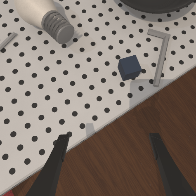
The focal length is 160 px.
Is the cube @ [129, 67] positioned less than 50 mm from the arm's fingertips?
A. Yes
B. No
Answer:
B. No
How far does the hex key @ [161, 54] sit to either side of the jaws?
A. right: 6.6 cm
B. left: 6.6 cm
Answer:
A. right: 6.6 cm
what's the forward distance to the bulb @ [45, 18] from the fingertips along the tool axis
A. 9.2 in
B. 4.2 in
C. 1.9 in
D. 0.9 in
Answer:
B. 4.2 in
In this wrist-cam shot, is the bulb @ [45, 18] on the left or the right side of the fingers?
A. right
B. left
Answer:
B. left
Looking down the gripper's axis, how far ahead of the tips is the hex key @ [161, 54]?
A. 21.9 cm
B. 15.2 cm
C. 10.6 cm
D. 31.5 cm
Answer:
C. 10.6 cm
